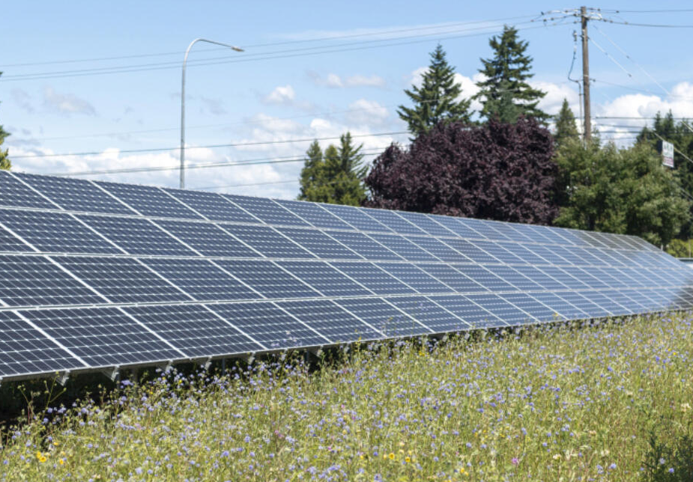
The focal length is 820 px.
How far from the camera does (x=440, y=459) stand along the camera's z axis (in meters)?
7.08

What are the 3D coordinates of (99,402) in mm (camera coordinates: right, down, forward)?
(-3626, 2367, 11852)

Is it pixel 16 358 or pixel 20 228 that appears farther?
pixel 20 228

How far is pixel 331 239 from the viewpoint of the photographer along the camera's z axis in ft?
63.4

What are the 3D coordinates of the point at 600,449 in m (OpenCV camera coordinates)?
(2.48, 2.04, 7.98)

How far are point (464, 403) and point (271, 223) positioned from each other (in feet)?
35.3

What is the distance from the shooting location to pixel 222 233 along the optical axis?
1668 cm

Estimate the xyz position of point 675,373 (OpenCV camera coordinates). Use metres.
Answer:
(4.70, 1.89, 11.72)

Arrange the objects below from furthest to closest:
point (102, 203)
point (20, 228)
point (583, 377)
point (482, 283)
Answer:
point (482, 283) > point (102, 203) > point (20, 228) > point (583, 377)

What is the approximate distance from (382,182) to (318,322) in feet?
117

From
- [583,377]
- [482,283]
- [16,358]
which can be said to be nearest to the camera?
[16,358]

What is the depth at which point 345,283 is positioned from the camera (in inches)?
642

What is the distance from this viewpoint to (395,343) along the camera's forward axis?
46.2 feet

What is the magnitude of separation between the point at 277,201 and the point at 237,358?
28.0 feet

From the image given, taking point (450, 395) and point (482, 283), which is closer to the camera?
point (450, 395)

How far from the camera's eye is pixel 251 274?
1494 cm

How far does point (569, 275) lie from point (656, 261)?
33.3 feet

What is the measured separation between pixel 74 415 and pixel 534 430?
18.8 ft

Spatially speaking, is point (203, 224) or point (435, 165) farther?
point (435, 165)

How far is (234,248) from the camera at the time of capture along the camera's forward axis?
15.9 metres

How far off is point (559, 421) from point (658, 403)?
77.5 inches

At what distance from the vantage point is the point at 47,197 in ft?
48.6

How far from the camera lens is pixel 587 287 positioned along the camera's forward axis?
23682 millimetres
